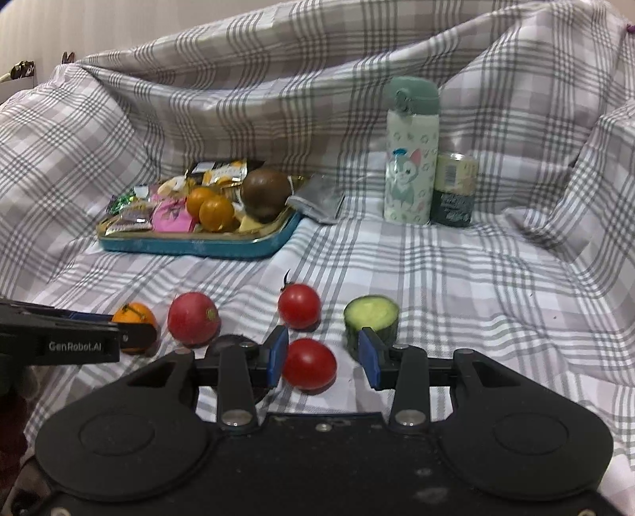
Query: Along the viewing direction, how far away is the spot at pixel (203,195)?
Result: 30.8 centimeters
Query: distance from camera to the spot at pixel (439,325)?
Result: 22.1 centimeters
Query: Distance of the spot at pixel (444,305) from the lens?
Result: 23.9 centimeters
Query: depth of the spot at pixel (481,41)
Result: 26.7 centimeters
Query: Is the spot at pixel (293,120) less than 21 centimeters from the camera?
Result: No
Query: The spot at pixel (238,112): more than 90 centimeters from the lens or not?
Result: No
